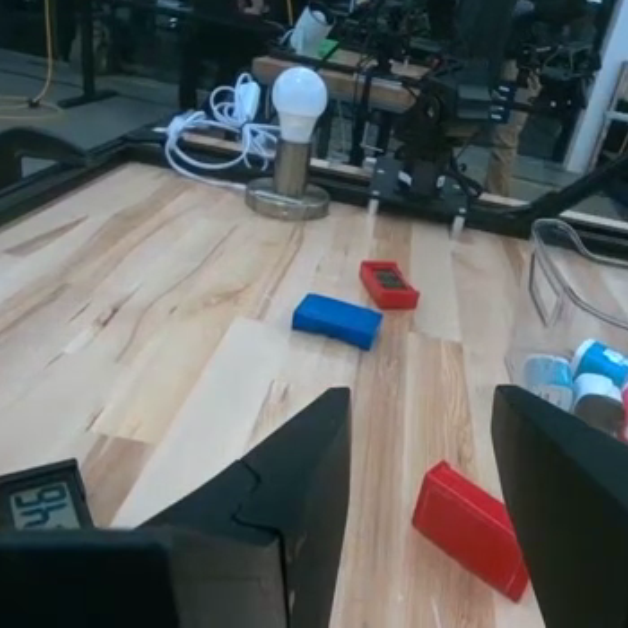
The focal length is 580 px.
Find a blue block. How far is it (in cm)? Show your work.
Position in the image: (331, 316)
Edge pixels: (297, 309), (378, 332)
Span in pixels = √((378 - 297)² + (332 - 309)²) = 84 px
Actual span ≈ 6.4 cm
Depth = focal length · actual span / span in pixels = 580 · 6.4 / 84 = 44.2 cm
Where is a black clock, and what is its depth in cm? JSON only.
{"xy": [36, 494], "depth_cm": 25.3}
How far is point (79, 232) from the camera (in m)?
0.523
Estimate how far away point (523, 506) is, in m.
0.090
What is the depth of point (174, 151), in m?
0.720
